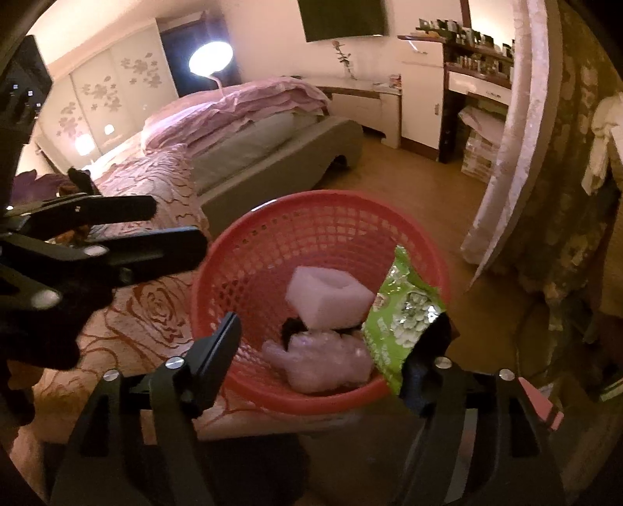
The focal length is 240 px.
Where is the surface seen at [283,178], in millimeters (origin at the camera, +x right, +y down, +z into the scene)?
(-114, -345, 1022)

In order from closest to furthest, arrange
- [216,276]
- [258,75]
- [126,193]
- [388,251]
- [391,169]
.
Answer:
[216,276] → [388,251] → [126,193] → [391,169] → [258,75]

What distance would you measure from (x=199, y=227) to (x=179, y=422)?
329mm

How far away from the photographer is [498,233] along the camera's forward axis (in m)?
0.474

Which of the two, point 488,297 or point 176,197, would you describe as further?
point 488,297

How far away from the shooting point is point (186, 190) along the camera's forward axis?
319 millimetres

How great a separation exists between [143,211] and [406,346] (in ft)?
0.572

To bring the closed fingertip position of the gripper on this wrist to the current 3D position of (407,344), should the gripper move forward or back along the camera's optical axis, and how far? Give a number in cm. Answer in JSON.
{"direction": "back", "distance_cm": 5.0}

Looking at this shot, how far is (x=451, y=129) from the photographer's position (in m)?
1.139

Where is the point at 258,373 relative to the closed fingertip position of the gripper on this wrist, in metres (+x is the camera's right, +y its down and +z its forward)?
(-0.047, 0.069, 0.064)

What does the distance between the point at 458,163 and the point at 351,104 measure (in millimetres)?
849

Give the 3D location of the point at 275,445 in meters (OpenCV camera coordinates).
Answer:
(-0.025, 0.140, 0.136)

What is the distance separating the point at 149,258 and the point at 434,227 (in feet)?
3.460

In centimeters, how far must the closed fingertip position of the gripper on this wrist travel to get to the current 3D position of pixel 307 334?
11.6

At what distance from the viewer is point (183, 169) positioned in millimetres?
329

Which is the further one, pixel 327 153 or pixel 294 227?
pixel 327 153

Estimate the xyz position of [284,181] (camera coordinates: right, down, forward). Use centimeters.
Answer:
(-11.2, -33.2, 103.6)

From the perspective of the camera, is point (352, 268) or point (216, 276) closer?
point (216, 276)

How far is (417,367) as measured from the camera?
0.235 feet

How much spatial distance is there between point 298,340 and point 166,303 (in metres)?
0.135

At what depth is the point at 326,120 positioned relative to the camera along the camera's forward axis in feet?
3.612

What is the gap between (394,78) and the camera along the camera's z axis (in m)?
1.138

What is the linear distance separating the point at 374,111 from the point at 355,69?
2.368 feet

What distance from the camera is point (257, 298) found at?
266 millimetres

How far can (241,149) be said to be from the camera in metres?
0.895

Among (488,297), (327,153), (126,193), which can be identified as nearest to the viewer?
(126,193)

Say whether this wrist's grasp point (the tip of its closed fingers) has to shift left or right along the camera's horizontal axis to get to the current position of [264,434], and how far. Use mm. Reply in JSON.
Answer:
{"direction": "left", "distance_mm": 33}
